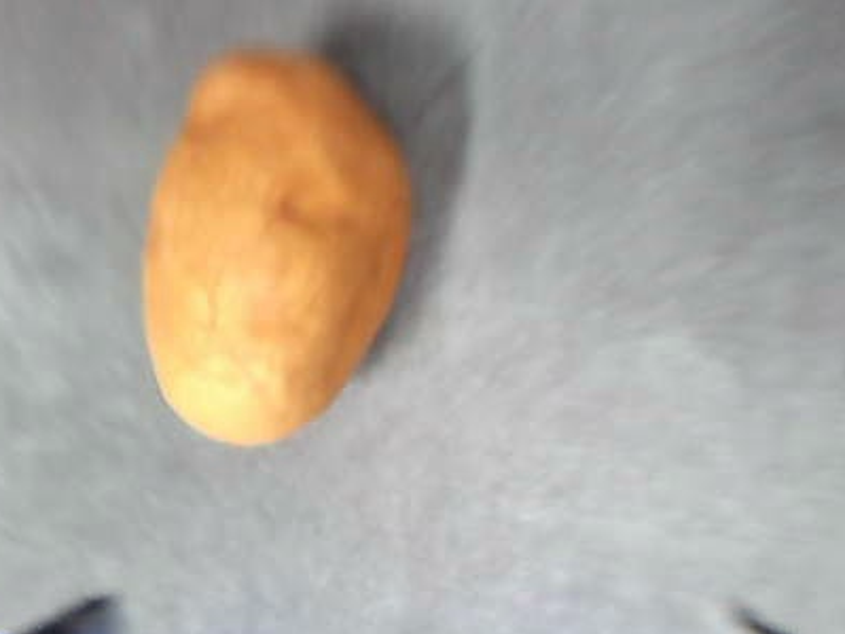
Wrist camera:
the golden-brown potato near 278,244 length estimate: 93 millimetres
viewer distance to the golden-brown potato near 278,244: 212 millimetres
the golden-brown potato near 278,244 width, estimated: 62 millimetres
